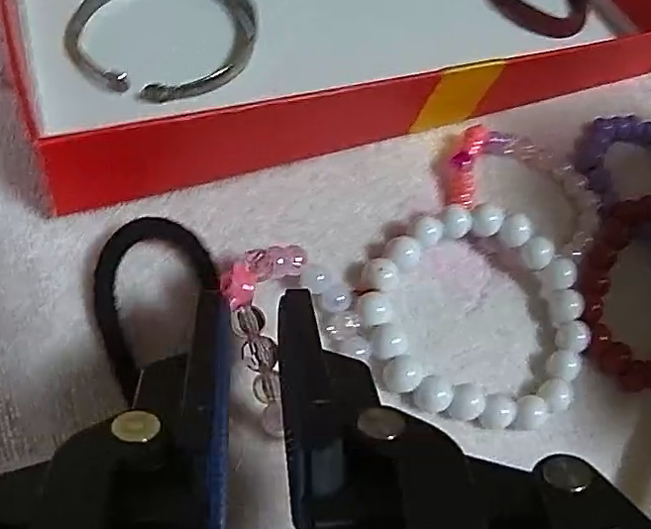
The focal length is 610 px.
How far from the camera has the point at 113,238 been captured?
0.503 feet

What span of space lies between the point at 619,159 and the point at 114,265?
18.0 centimetres

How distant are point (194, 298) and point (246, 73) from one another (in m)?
0.078

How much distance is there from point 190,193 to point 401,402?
0.265 feet

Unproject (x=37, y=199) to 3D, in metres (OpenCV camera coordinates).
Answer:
(-0.082, -0.017, 0.159)

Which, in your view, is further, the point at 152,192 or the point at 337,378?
the point at 152,192

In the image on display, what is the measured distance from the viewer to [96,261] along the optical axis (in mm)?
154

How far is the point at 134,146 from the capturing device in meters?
0.140

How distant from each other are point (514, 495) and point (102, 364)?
0.335 ft

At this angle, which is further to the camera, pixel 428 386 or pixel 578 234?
pixel 578 234

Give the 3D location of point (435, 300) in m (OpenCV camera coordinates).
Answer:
(0.030, 0.010, 0.167)

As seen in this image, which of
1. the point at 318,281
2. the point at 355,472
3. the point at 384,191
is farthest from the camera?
the point at 384,191

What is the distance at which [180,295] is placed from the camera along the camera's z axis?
0.505ft

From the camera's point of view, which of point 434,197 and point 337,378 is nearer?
point 337,378

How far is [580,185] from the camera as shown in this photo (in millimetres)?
195

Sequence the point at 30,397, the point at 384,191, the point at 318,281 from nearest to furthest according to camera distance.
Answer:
1. the point at 30,397
2. the point at 318,281
3. the point at 384,191

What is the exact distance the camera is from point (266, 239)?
165mm

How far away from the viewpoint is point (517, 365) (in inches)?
6.40

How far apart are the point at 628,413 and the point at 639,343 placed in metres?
0.023

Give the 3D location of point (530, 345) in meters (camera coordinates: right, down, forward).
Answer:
(0.058, 0.024, 0.166)

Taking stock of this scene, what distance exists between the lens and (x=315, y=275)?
16.1cm

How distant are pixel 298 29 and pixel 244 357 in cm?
12.0

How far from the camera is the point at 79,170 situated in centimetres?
14.0
